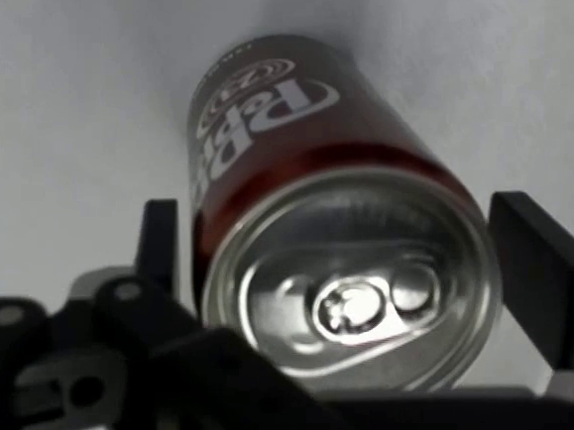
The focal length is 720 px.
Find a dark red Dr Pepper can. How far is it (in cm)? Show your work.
Position in the image: (342, 252)
Edge pixels: (194, 217), (477, 207)
Size in pixels = sqrt((477 - 194)**2 + (217 - 207)**2) = 283 px
True size ~ 5.4 cm
Distance from the camera = focal length * true size / size in pixels = 720 * 5.4 / 283 = 13.7 cm
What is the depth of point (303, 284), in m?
0.135
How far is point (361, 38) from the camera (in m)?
0.219
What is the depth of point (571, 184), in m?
0.237
